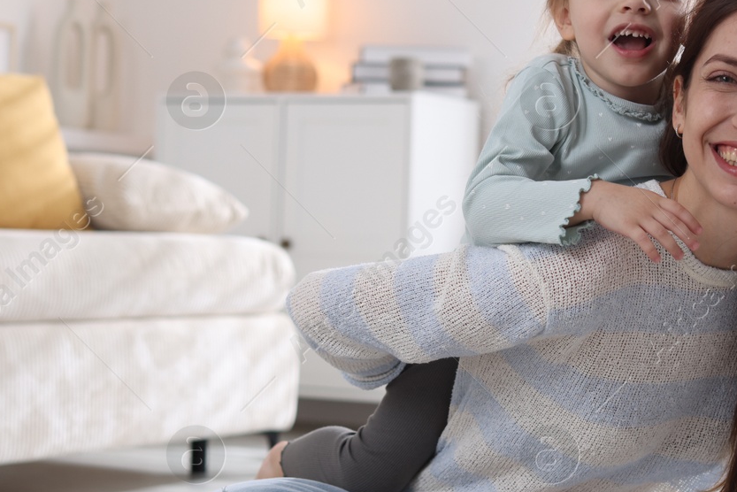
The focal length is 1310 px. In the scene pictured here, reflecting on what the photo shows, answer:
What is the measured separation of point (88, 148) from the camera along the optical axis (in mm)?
4051

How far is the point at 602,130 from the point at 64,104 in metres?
3.06

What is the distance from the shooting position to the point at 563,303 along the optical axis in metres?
1.06

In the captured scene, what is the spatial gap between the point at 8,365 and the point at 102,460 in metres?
0.82

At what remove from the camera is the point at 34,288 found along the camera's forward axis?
217 centimetres

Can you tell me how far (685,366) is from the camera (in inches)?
44.5

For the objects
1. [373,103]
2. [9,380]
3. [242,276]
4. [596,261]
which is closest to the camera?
[596,261]

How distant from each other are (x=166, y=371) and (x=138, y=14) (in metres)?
2.16

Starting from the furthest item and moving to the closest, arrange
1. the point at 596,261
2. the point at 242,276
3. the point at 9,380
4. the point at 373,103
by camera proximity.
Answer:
the point at 373,103 → the point at 242,276 → the point at 9,380 → the point at 596,261

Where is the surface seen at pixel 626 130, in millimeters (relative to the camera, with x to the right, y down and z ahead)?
(240, -107, 1214)

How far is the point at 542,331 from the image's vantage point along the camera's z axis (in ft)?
3.53

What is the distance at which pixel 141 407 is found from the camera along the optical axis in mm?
2382

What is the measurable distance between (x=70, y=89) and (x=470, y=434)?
10.2ft

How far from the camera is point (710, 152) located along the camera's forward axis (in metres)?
1.06

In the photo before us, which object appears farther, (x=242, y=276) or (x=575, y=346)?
(x=242, y=276)

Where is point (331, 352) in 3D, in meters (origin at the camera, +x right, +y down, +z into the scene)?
(-0.03, 0.10, 1.17)

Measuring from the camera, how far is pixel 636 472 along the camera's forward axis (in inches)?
46.8

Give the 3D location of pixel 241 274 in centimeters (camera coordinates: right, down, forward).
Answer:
(-25, 6, 261)

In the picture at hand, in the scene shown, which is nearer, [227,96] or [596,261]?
[596,261]

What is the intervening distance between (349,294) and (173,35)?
3.26 m

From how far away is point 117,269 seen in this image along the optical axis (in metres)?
2.33

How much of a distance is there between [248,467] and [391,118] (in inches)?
40.8
